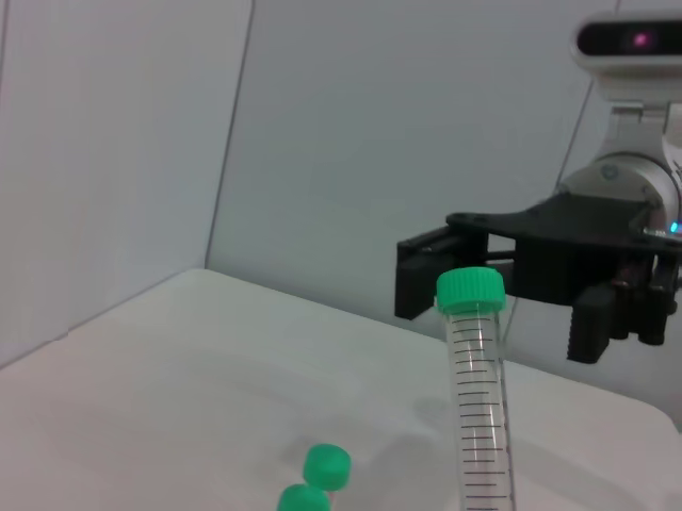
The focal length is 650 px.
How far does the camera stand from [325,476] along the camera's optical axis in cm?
27.8

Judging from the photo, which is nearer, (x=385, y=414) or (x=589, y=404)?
(x=385, y=414)

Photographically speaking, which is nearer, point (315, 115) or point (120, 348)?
point (120, 348)

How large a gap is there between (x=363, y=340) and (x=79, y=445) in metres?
0.355

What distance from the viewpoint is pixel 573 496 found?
20.49 inches

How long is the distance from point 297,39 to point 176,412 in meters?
0.465

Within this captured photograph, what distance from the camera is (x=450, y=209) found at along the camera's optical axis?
76.7cm

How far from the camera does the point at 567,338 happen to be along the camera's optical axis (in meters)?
0.782

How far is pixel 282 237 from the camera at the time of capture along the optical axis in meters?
0.819

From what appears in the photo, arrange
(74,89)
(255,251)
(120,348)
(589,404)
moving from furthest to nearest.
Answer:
(255,251)
(589,404)
(120,348)
(74,89)

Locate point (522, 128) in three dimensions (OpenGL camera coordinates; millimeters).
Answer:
(212, 146, -732)

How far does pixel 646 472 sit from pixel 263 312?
407mm

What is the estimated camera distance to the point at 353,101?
2.507 feet

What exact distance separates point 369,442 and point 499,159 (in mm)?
378

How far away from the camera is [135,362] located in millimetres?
555

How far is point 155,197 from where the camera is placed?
0.661 meters

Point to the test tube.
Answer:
(477, 395)

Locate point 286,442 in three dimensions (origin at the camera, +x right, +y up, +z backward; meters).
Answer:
(-0.036, -0.141, -0.496)
